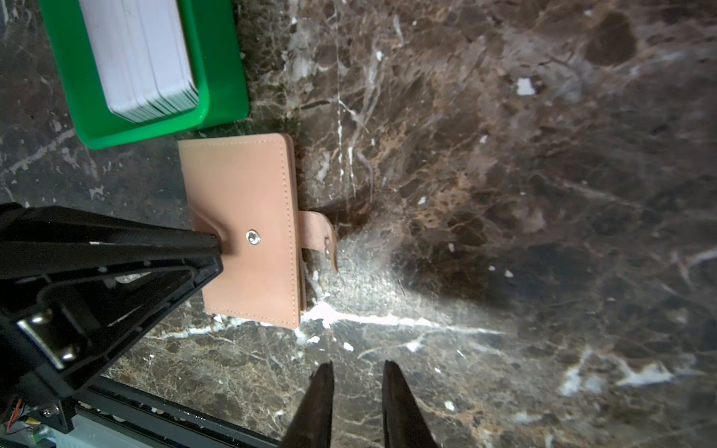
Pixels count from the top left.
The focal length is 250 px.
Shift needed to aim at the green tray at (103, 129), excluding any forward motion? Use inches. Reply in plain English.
That's 5.6 in to the left and 2.9 in up.
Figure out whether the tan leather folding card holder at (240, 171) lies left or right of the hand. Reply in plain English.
My answer: left.
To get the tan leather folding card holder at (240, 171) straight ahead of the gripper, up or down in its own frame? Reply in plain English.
For pointing at the tan leather folding card holder at (240, 171), the required vertical shift in the tool frame is up.
